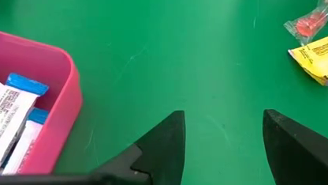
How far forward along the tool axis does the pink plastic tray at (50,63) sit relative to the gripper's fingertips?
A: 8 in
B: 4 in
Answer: B: 4 in
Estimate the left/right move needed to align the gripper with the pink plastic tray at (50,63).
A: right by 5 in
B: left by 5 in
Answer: B: left by 5 in
